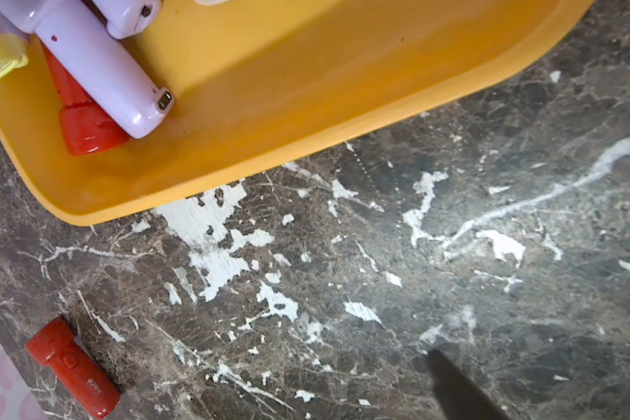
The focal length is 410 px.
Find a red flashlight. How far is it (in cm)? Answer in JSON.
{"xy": [72, 369], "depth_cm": 44.4}
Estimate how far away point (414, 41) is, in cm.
20.4
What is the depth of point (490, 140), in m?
0.216
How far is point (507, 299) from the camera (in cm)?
22.4
